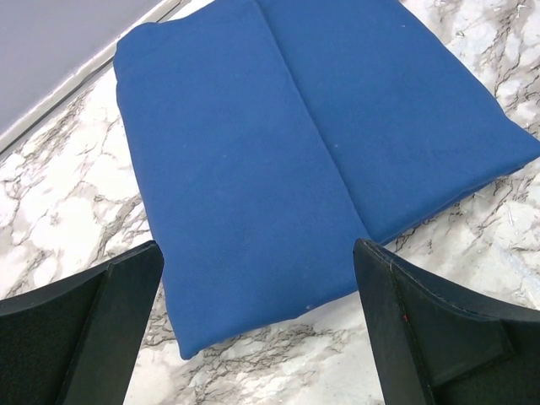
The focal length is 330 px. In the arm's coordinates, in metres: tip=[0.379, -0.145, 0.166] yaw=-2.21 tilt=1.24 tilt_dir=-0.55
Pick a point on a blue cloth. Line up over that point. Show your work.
Blue cloth: pixel (291, 124)
Going straight down, the gripper lands at: (292, 273)
Gap right in the picture ≈ 0.004 m
Gap up in the picture ≈ 0.112 m
Picture right, in the arm's axes = (cos(yaw), sin(yaw)) = (cos(-2.21), sin(-2.21)) = (-0.597, -0.803)
Picture up, in the arm's axes = (-sin(yaw), cos(yaw)) = (0.803, -0.597)
Move = gap right * picture right + gap up * picture up = 0.004 * (-0.597, -0.803) + 0.112 * (0.803, -0.597) = (0.088, -0.070) m
Goal = tip + move = (0.379, -0.145) + (0.088, -0.070) = (0.467, -0.215) m
Length of the move = sqrt(0.088^2 + (-0.070)^2) = 0.112 m
Already lined up (within 0.02 m)? 0.112 >= 0.02, so no
